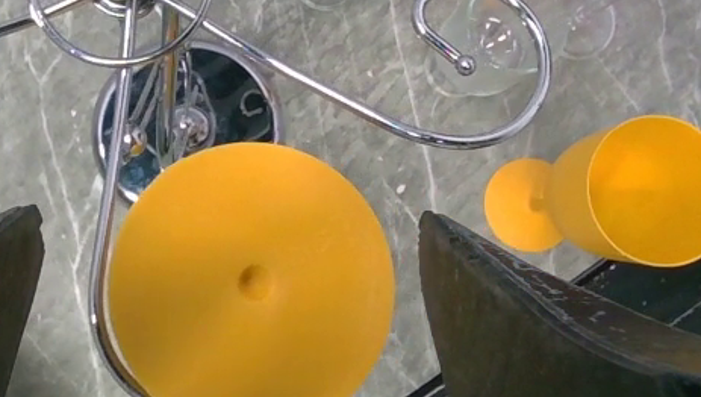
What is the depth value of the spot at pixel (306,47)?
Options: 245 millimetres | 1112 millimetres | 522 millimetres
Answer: 522 millimetres
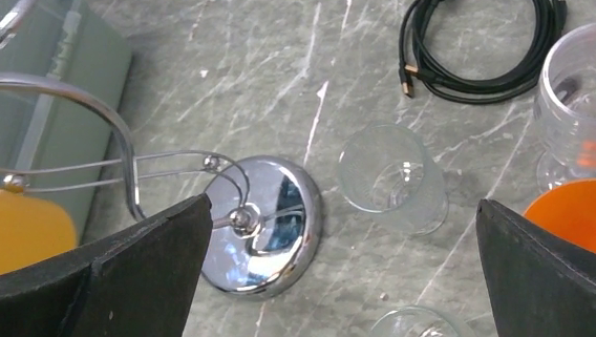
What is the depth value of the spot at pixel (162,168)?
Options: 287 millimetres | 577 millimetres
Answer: 577 millimetres
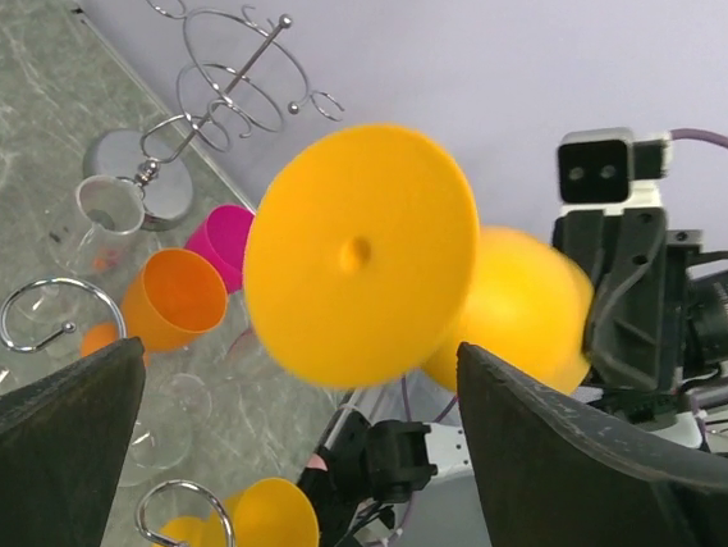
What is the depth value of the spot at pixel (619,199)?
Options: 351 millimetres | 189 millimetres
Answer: 351 millimetres
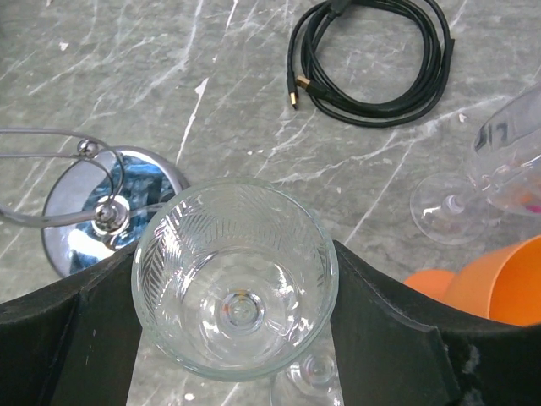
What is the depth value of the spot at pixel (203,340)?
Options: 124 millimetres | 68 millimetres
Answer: 124 millimetres
